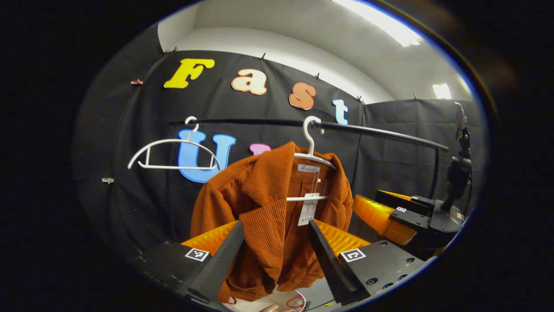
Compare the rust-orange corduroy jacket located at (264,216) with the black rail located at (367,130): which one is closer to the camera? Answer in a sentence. The nearer one is the rust-orange corduroy jacket.
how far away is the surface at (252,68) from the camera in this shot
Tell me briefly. Somewhere near 75.5 cm.
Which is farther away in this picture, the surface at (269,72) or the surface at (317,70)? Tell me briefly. The surface at (317,70).
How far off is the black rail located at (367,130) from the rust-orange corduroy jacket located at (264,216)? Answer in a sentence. My estimate is 26.5 cm.
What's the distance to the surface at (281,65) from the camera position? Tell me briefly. Close to 83.6 cm.
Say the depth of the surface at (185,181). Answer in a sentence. The camera is 61.8 cm from the surface at (185,181).
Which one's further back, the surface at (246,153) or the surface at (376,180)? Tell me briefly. The surface at (376,180).
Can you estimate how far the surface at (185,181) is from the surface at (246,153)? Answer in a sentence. I get 39.2 cm.
